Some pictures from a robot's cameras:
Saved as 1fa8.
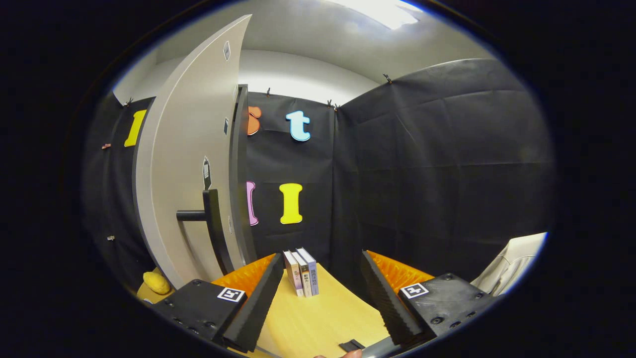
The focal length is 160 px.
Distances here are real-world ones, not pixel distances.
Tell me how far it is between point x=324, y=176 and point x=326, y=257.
It comes to 0.683 m.
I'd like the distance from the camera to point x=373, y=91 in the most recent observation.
0.776 m or so.
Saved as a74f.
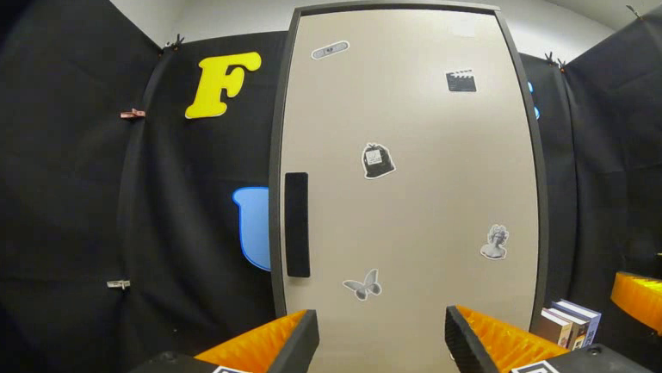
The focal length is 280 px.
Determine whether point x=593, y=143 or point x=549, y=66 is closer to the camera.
Looks like point x=593, y=143.
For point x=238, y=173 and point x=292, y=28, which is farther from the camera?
I think point x=238, y=173.
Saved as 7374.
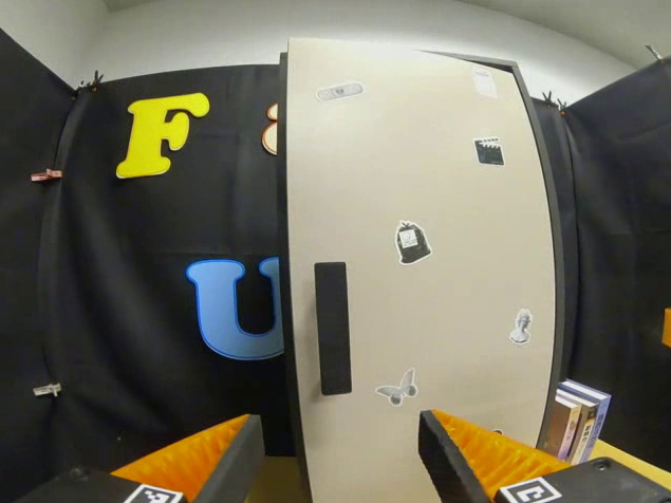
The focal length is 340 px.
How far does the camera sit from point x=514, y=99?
Close to 0.437 m.
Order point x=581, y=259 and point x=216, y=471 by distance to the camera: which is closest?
Point x=216, y=471 is the nearer one.
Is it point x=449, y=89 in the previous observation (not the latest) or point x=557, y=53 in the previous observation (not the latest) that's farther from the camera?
Point x=557, y=53 in the previous observation (not the latest) is farther.
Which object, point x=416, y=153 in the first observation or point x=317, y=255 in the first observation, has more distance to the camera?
Point x=317, y=255 in the first observation is deeper.
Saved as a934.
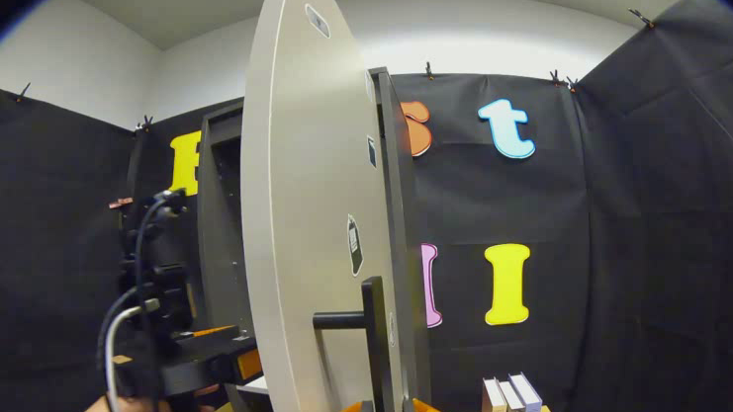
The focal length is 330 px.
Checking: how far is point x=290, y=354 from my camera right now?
Its depth is about 0.102 m.
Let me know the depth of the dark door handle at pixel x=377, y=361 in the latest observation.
Roughly 0.117 m.
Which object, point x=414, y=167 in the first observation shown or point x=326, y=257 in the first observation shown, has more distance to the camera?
I'd go with point x=326, y=257 in the first observation shown.
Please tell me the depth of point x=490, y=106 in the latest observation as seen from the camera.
I'd estimate 0.993 m.
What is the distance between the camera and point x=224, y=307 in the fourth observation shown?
Roughly 0.524 m.
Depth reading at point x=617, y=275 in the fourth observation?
It's about 0.687 m away.
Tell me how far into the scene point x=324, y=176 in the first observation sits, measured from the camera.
I'd say 1.077 m.
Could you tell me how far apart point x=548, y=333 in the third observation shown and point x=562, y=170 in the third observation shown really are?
Around 1.076 m, point to point.
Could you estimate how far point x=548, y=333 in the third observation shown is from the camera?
Somewhere near 0.406 m.
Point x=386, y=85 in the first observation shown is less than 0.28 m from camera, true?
No.
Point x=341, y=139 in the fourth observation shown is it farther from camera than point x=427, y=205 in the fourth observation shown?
No.
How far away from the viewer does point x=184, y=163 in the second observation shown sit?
0.901 m, roughly.
